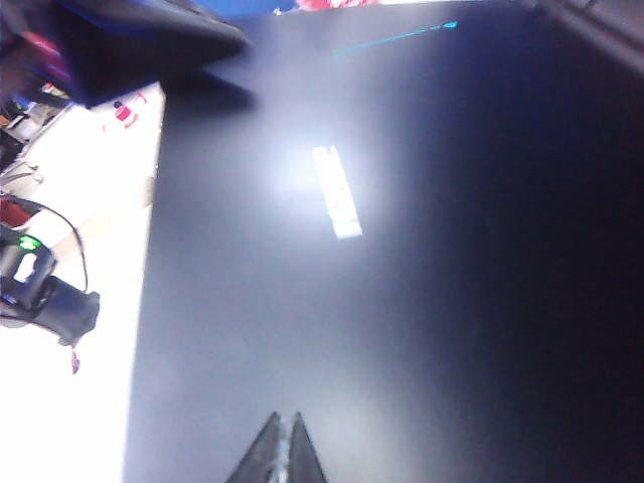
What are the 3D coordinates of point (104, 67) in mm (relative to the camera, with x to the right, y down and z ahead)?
(-105, -81, 217)

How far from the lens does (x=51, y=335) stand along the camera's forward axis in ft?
1.68

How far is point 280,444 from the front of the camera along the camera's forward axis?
83mm

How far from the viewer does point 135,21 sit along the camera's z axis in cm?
20.7

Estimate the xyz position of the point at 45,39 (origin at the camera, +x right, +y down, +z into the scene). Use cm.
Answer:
(-12.3, -8.7, 20.0)

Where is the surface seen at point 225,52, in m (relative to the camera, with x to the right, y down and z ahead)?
(-0.051, -0.093, 0.229)

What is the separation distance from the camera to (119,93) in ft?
0.74

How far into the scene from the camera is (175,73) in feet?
0.75

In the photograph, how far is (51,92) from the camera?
21.4 centimetres

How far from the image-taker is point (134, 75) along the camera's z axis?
0.735ft

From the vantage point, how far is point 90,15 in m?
0.20

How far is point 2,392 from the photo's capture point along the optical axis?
19.08 inches
